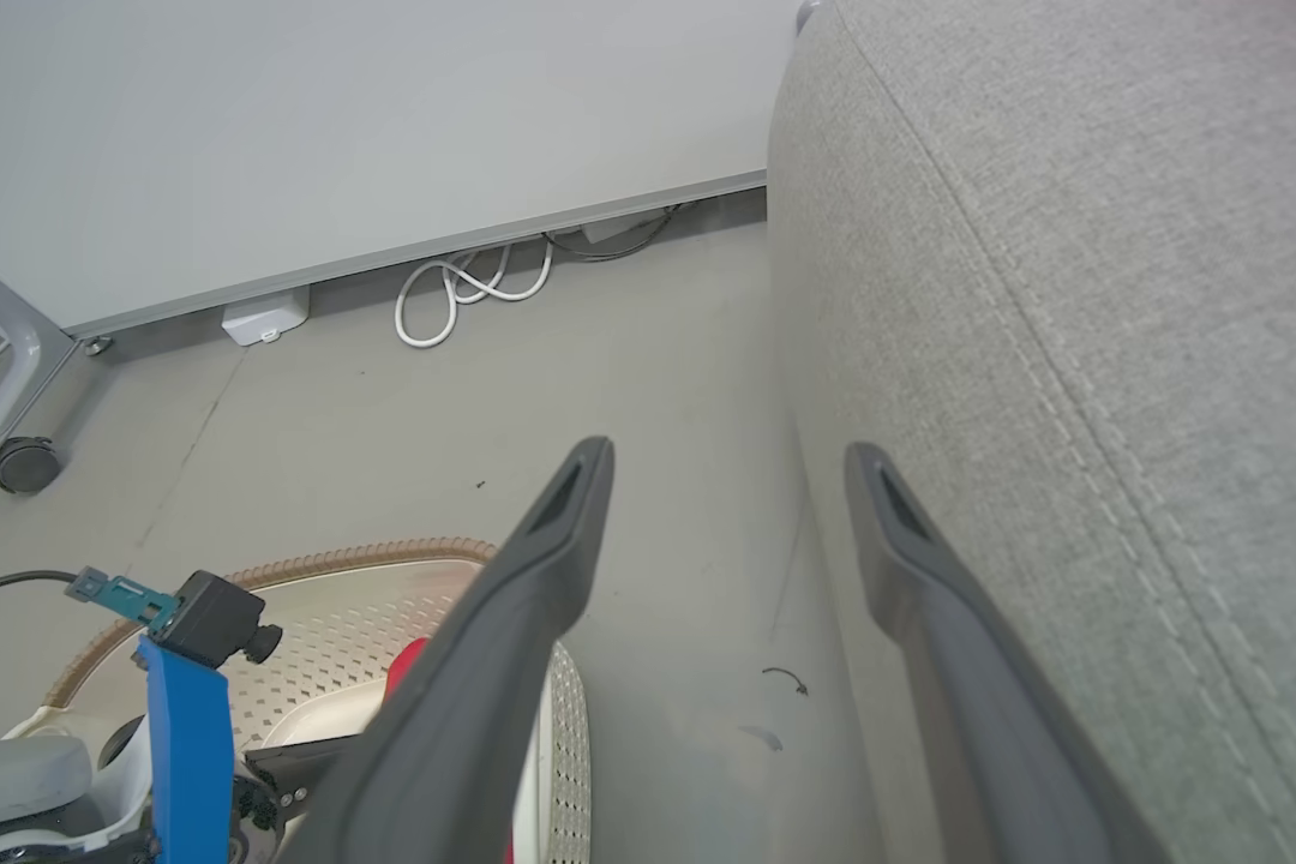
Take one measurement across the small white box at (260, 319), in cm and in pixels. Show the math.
True span ≈ 9.9 cm
Opposite edges: (224, 329), (307, 308)
Span in the image = √((307 - 224)² + (329 - 308)²) = 86 px
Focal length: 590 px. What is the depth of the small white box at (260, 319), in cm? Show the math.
Depth = focal length × true span / span in the image = 590 × 9.9 / 86 = 67.9 cm
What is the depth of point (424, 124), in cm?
56.7
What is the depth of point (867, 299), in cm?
19.2
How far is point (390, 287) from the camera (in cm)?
75.2
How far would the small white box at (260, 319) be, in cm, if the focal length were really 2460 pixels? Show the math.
Depth = focal length × true span / span in the image = 2460 × 9.9 / 86 = 283.2 cm
